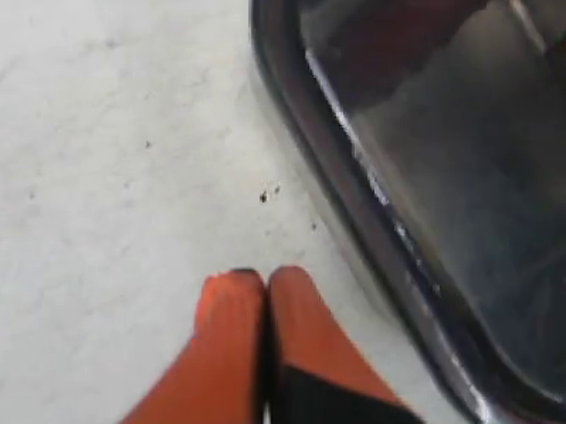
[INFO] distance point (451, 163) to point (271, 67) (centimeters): 11
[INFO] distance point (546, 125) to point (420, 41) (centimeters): 6
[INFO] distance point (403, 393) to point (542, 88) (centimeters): 12
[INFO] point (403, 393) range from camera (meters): 0.24
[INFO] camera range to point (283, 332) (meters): 0.10
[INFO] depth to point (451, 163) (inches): 10
